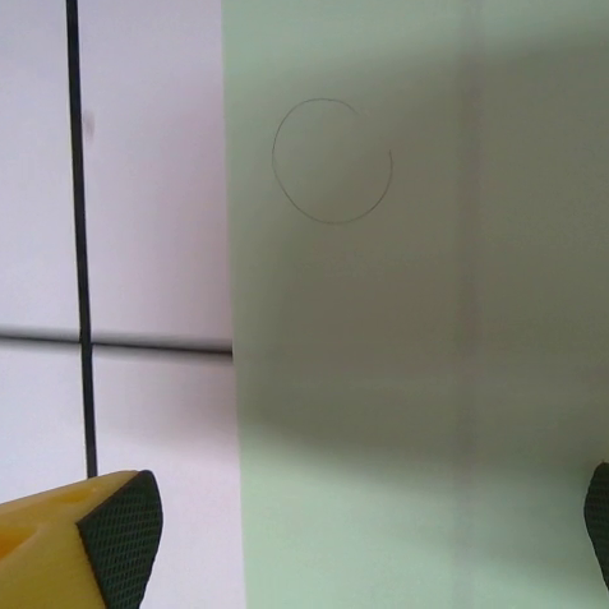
How far forward must the end effector still travel before its fingertips draw level with the sheet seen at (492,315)? 1.9cm
How far must the jaws travel forward to reach the level of the small pencilled circle? 4.1cm
How far must the end effector travel sideways and vertically to aim directly at the small pencilled circle? Left by 0.9cm, then up by 5.2cm
Please state the horizontal and vertical adjustment that aligns the gripper's axis with the sheet. Right by 2.3cm, then up by 2.7cm
